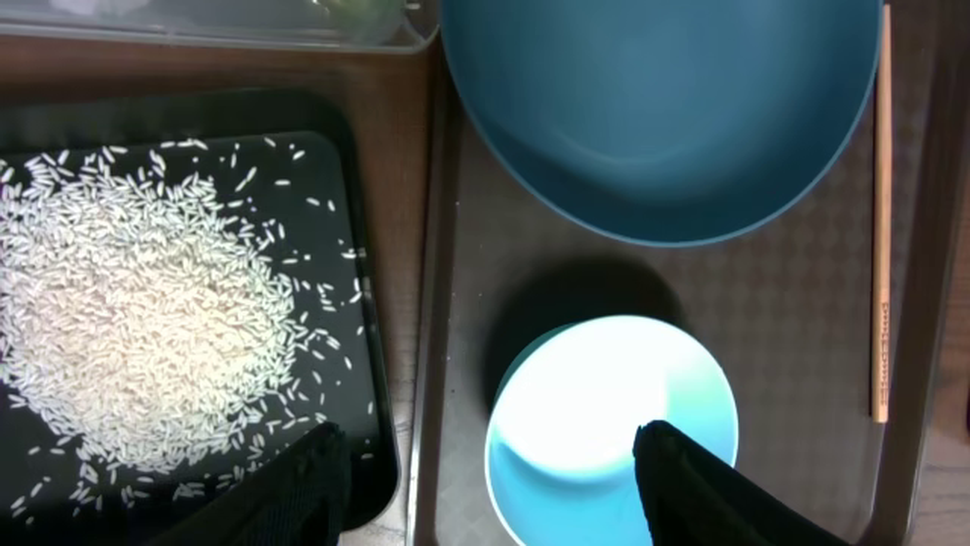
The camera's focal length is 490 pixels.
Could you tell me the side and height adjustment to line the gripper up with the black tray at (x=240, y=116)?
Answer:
113 mm to the left, 39 mm up
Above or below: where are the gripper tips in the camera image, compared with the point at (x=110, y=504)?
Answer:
above
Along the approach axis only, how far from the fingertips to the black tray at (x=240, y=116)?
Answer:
160 mm
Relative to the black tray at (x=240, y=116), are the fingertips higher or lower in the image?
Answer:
lower
